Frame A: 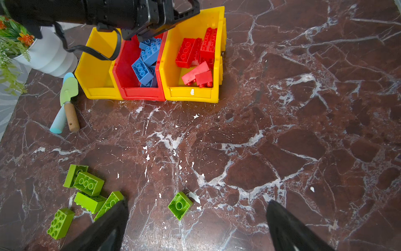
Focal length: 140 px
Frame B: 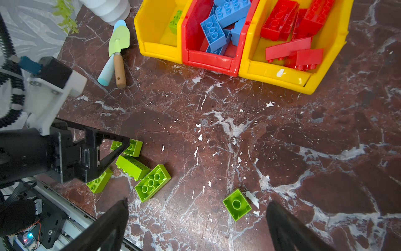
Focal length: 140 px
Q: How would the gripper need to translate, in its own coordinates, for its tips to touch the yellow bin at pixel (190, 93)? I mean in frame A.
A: 0.2 in left; 0.4 in up; 9.2 in forward.
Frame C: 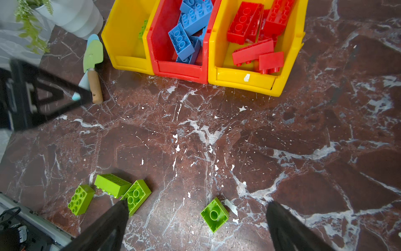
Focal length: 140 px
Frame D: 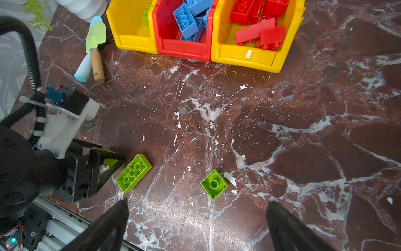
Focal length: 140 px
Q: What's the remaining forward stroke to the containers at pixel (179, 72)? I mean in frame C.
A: 8.8 in.
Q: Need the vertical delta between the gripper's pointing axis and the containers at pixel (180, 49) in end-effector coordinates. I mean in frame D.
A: 3.5 in up.
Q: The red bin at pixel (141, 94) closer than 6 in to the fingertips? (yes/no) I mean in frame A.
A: No.
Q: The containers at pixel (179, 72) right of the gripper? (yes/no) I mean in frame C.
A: No.
